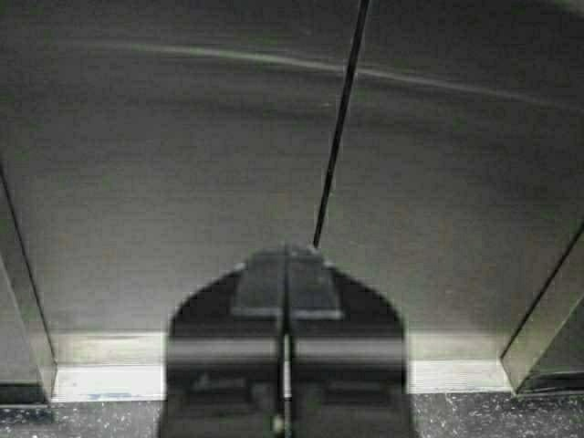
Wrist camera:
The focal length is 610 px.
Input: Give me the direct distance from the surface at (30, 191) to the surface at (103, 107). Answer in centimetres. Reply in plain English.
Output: Just about 21.0 centimetres.
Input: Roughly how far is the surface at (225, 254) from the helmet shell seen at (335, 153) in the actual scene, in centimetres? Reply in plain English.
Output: I can't find the helmet shell in this picture.
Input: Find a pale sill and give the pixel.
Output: (101, 378)
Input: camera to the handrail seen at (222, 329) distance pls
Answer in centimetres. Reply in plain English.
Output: I'd need a view that shows the handrail, and this one doesn't.
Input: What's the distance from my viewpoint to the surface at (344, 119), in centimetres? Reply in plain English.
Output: Around 94.8 centimetres.
